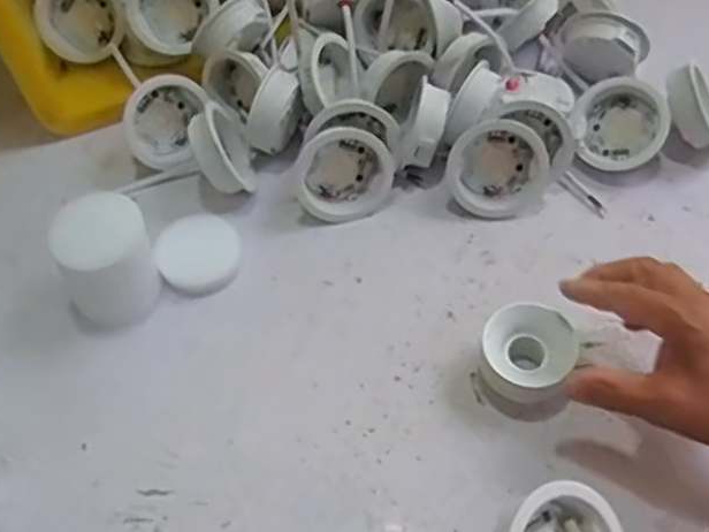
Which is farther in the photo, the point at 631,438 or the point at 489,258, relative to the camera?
the point at 489,258

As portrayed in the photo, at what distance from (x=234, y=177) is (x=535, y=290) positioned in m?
0.231

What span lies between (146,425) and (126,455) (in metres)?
0.021

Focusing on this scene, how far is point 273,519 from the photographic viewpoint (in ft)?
1.451

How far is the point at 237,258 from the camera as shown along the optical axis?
21.59 inches

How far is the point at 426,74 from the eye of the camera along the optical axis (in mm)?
597

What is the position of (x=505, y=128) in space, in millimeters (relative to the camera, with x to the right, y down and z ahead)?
(108, -98, 534)

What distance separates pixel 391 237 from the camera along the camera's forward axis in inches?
21.98

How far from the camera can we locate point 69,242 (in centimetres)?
48.4

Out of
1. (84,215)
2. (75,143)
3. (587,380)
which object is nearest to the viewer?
(587,380)

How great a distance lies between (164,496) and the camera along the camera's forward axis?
0.456m

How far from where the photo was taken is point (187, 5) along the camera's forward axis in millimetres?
632

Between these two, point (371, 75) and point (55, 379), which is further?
point (371, 75)

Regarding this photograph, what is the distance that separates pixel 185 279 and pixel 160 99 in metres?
0.156

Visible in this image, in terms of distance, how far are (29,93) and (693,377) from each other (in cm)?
51.4

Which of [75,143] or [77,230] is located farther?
[75,143]

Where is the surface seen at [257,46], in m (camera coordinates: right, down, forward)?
(-0.081, -0.184, 0.638)

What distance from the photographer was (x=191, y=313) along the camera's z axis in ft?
1.716

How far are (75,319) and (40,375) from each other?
44mm

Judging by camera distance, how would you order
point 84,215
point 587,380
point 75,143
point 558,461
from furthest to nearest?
point 75,143 > point 84,215 > point 558,461 > point 587,380

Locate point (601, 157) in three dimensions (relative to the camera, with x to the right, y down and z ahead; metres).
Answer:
(0.190, -0.084, 0.573)

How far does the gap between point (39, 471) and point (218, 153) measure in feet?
0.785

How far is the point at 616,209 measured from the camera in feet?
1.836
